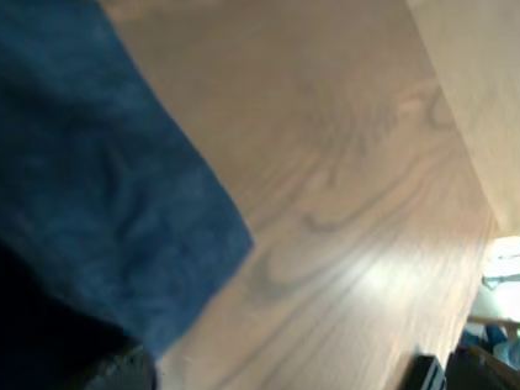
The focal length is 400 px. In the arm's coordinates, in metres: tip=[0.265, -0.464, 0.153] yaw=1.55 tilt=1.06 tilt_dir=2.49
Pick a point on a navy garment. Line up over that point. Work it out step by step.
Navy garment: at (44, 136)
Where the gripper would land: (73, 357)
Offset right in the picture ≈ -0.034 m
Offset up in the picture ≈ 0.108 m
Picture right, in the arm's axes = (cos(yaw), sin(yaw)) = (cos(1.55), sin(1.55)) = (0.021, 1.000)
Picture up, in the arm's axes = (-sin(yaw), cos(yaw)) = (-1.000, 0.021)
Move = offset right × picture right + offset up × picture up = -0.034 × (0.021, 1.000) + 0.108 × (-1.000, 0.021) = (-0.109, -0.032) m
Goal = tip + move = (0.265, -0.464) + (-0.109, -0.032) = (0.156, -0.496) m
Length of the move = √((-0.109)² + (-0.032)²) = 0.114 m
Lined up already (within 0.02 m)? 0.114 ≥ 0.02, so no
